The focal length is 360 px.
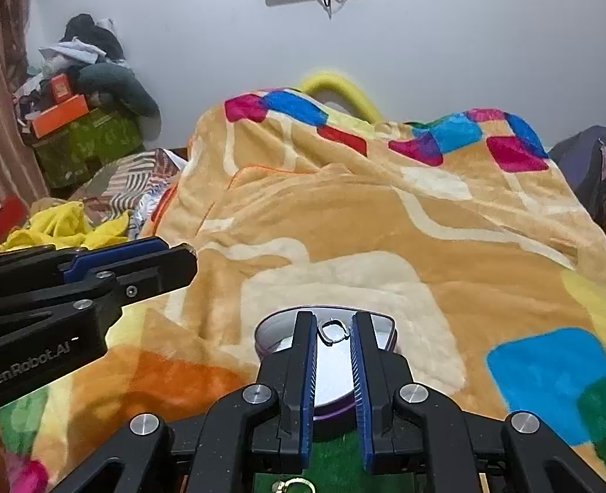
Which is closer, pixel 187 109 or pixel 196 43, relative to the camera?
pixel 196 43

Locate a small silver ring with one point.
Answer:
[334,332]

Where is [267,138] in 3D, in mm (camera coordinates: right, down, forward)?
(-68, -202, 655)

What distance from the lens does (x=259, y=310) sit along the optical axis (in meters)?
0.316

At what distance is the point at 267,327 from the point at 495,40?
56.39 inches

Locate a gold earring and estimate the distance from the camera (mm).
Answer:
(296, 492), 178 mm

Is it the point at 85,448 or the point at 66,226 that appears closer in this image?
the point at 85,448

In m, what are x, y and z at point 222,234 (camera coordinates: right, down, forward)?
(-0.093, -0.014, 0.415)

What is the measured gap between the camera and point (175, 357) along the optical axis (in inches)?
10.36

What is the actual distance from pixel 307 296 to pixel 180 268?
0.587 ft

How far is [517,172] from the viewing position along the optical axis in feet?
1.910

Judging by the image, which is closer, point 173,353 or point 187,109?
point 173,353

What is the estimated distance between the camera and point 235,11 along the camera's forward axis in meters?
1.307

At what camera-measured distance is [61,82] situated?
4.019ft

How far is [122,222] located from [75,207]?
4.87 inches

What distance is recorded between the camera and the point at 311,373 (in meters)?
0.092

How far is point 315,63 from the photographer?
1.382 m

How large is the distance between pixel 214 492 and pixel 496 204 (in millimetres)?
595

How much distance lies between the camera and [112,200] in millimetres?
1022
